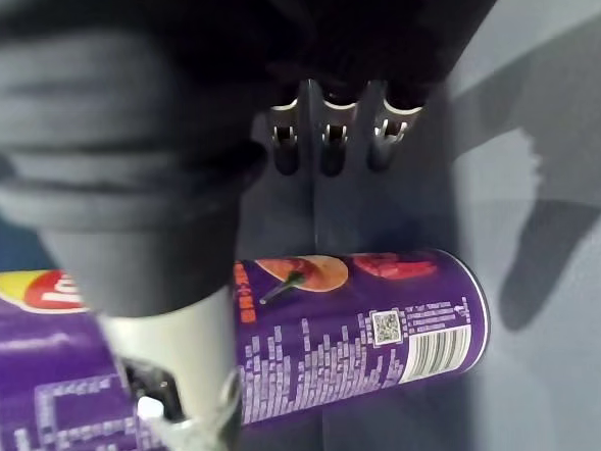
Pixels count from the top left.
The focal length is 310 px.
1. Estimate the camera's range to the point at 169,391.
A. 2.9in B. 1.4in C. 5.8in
A
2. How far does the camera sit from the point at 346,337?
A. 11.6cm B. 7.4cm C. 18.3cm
A
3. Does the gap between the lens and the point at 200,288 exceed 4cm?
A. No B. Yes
B
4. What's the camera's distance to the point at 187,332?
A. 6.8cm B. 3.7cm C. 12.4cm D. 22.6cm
A
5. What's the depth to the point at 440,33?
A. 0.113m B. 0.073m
B
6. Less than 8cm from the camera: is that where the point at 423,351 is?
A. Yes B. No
B
